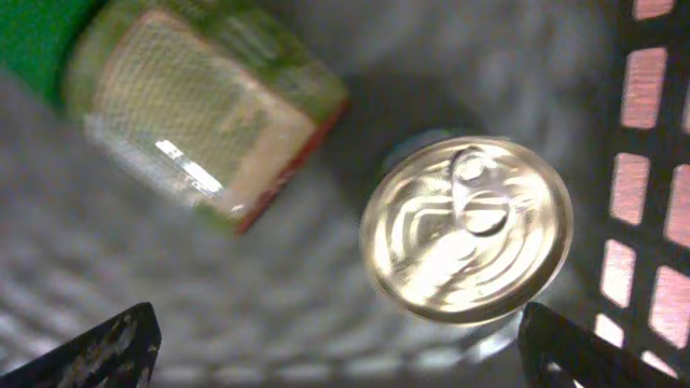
<question>For a 100 millimetres opening, is the can @ (x=466, y=230) narrow enough? Return a boolean.</question>
<answer>true</answer>
